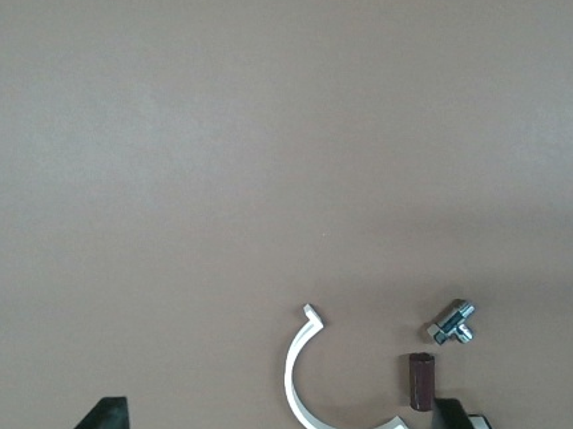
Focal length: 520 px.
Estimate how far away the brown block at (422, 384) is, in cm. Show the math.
Physical size ~ 6.7 cm
Edge pixels: (422, 352), (422, 411)
Size in pixels = 411 - 352 = 59 px
Distance from the camera = focal length * physical size / size in pixels = 520 * 6.7 / 59 = 59.1 cm
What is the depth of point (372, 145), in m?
0.579
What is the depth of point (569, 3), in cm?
56.5
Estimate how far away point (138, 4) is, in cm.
55.8
